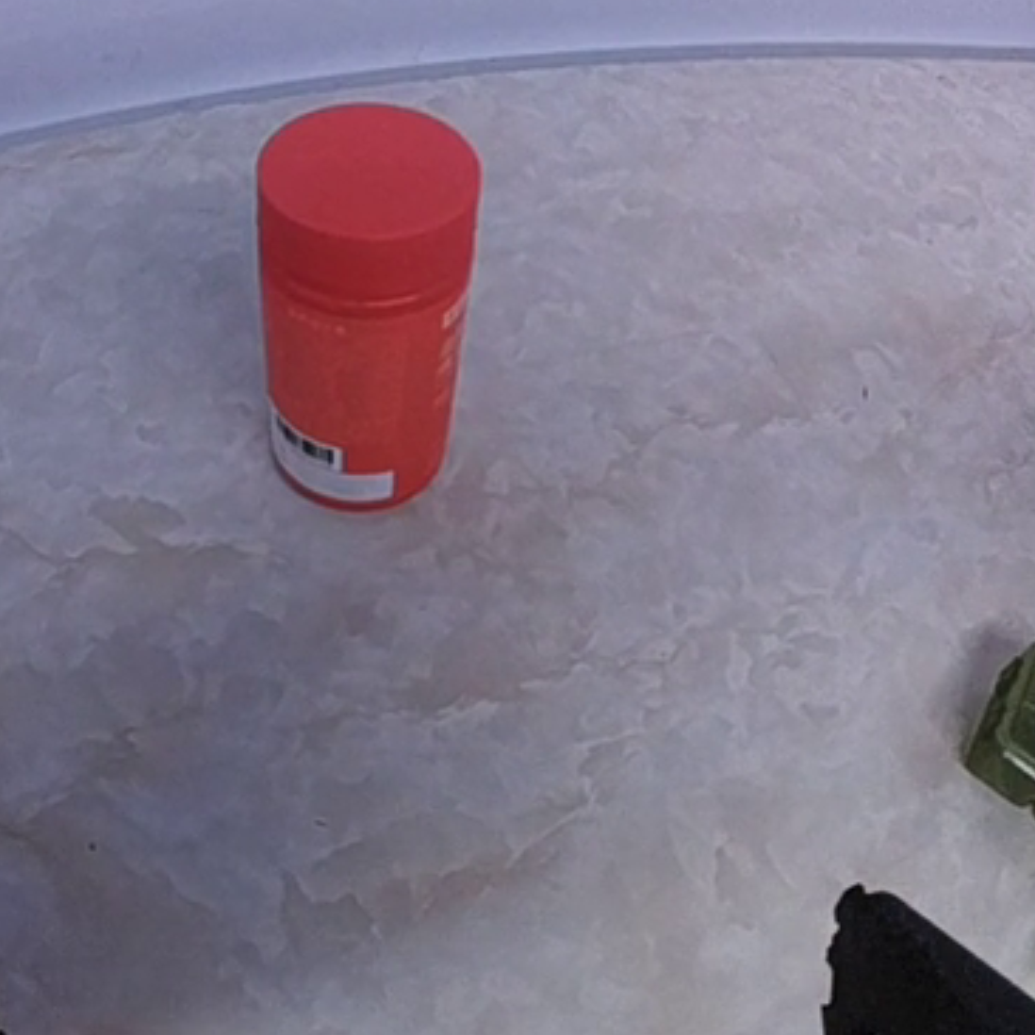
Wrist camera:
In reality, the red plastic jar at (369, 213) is 4.7 centimeters wide.
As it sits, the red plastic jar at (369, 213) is 10.7 centimeters tall.
